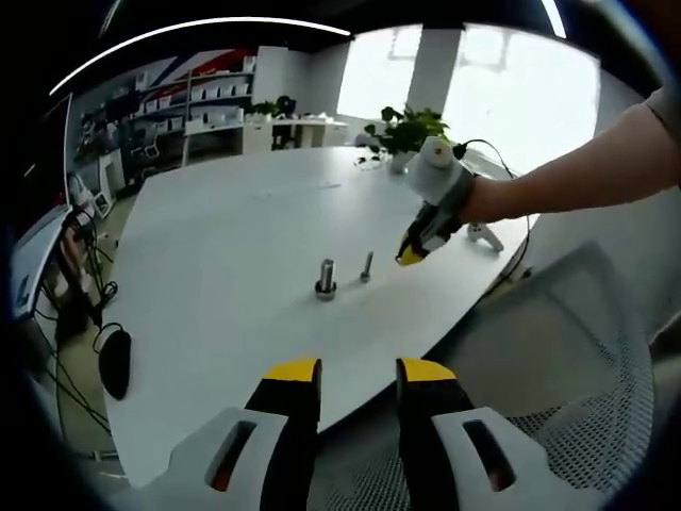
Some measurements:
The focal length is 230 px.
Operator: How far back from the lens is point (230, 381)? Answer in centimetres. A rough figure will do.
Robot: 22 centimetres
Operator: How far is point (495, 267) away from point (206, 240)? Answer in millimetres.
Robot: 714 millimetres
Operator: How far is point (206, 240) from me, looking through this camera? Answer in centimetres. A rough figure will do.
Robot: 42 centimetres
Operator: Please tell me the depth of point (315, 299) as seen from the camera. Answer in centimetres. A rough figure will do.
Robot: 35 centimetres
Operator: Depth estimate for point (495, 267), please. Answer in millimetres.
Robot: 525 millimetres
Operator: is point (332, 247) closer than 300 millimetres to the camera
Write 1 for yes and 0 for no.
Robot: 0
